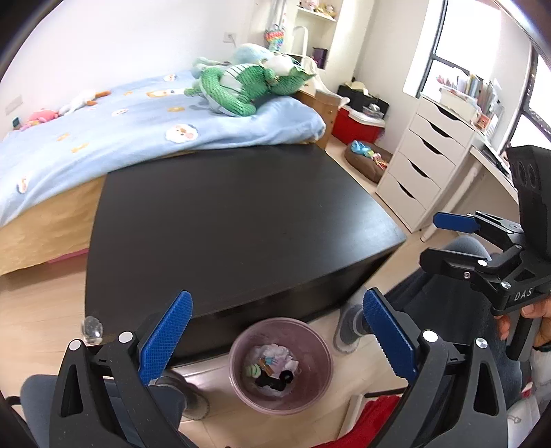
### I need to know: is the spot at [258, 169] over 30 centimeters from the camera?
yes

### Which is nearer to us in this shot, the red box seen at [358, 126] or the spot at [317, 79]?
spot at [317, 79]

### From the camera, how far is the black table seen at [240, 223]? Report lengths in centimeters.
33.9

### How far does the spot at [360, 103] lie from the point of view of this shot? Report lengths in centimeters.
136.2

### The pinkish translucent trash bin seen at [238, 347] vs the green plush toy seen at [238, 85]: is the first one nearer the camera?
yes

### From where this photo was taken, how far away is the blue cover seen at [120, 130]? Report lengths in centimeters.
45.9

